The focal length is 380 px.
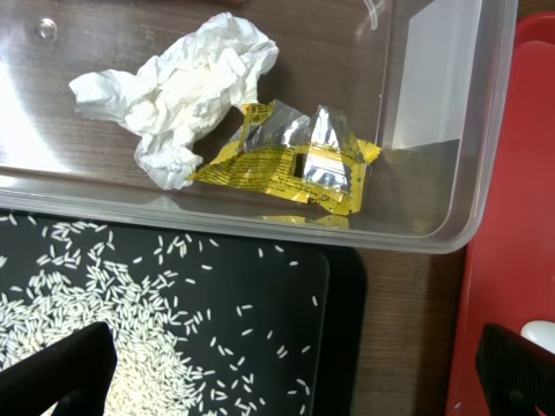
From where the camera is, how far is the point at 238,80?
0.611ft

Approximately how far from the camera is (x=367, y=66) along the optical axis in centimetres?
24.0

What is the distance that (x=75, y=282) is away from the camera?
0.217 meters

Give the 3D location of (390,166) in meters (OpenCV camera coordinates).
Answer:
(0.070, -0.025, 0.230)

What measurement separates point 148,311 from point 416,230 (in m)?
0.158

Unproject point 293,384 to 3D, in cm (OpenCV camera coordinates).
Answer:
(1.0, 11.2, 23.6)

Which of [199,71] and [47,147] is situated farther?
[47,147]

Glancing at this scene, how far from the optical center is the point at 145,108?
7.74 inches

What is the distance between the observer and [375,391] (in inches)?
9.74

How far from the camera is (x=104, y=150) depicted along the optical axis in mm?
221

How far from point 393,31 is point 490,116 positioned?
11.8 centimetres

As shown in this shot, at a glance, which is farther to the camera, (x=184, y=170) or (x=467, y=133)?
(x=184, y=170)

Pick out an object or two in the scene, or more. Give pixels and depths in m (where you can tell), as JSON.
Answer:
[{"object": "clear tub", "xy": [438, 150]}, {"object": "yellow wrapper", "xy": [288, 162], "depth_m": 0.193}, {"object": "white tissue", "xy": [184, 86], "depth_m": 0.193}]

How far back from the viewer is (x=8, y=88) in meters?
0.214

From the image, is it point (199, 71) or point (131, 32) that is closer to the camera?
point (199, 71)

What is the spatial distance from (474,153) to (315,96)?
112mm

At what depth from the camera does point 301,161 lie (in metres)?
0.188

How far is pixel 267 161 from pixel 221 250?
0.067 meters
